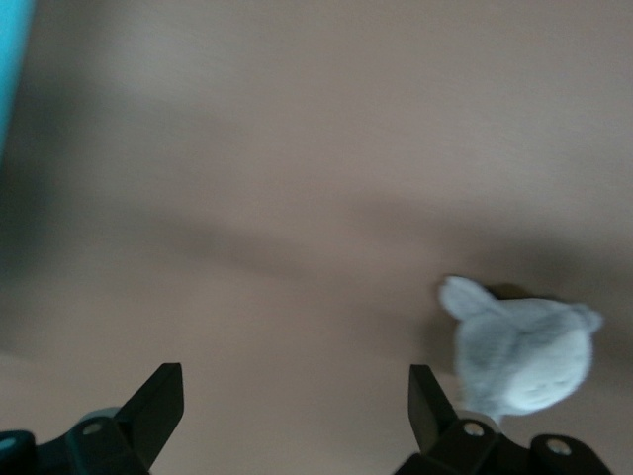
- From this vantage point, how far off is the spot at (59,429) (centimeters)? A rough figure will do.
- ~34 cm
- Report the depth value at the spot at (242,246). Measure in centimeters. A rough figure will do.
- ~29 cm
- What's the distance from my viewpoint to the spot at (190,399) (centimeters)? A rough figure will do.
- ~33 cm
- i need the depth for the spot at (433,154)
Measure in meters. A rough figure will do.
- ~0.27 m
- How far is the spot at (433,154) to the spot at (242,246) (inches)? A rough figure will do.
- ~6 in
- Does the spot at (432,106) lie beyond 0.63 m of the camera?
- no
